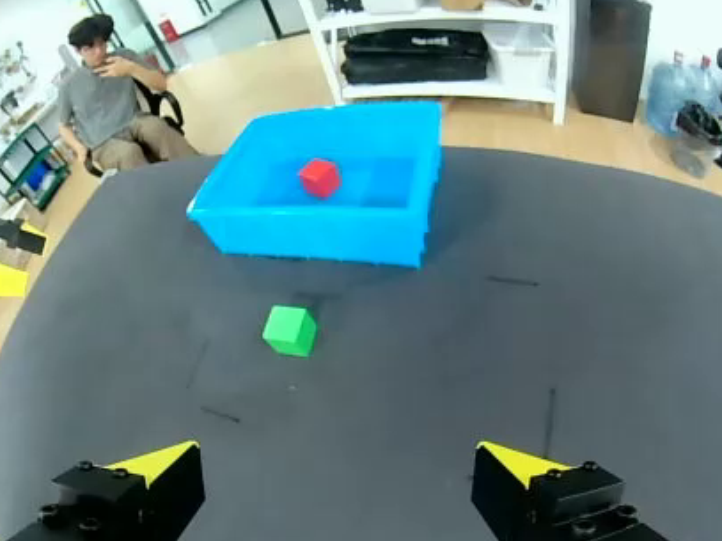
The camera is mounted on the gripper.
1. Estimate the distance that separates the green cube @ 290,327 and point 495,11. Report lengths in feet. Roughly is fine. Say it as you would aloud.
Five feet.
